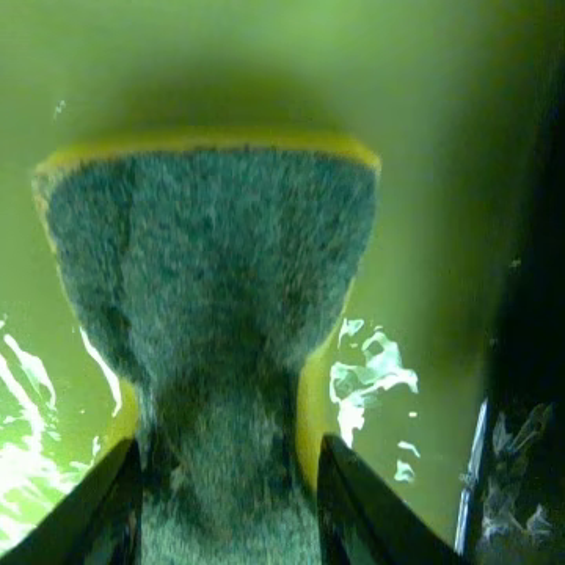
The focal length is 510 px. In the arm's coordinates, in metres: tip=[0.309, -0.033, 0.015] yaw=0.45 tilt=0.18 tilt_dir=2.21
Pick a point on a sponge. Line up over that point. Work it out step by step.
Sponge: pixel (209, 225)
Going straight down, the gripper lands at: (228, 463)
Error right in the picture ≈ -0.003 m
Error up in the picture ≈ 0.045 m
Picture right, in the arm's axes = (cos(yaw), sin(yaw)) = (cos(0.45), sin(0.45)) = (0.900, 0.435)
Picture up, in the arm's axes = (-sin(yaw), cos(yaw)) = (-0.435, 0.900)
Move = error right × picture right + error up × picture up = -0.003 × (0.900, 0.435) + 0.045 × (-0.435, 0.900) = (-0.022, 0.039) m
Goal = tip + move = (0.309, -0.033) + (-0.022, 0.039) = (0.287, 0.006) m
Distance to move = √((-0.022)² + 0.039²) = 0.045 m
Lined up already (within 0.02 m)? 0.045 ≥ 0.02, so no
